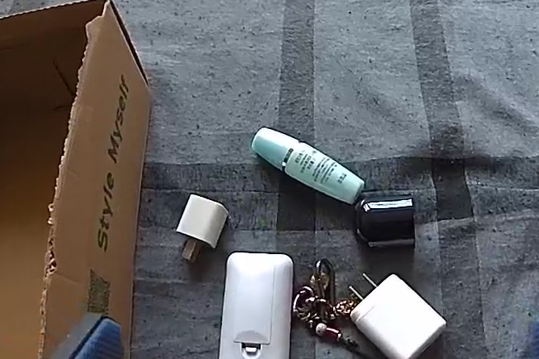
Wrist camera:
[INFO] the white remote observed depth: 32.7 centimeters
[INFO] grip width for the black cap: 4.0 centimeters
[INFO] camera depth of the black cap: 32.6 centimeters
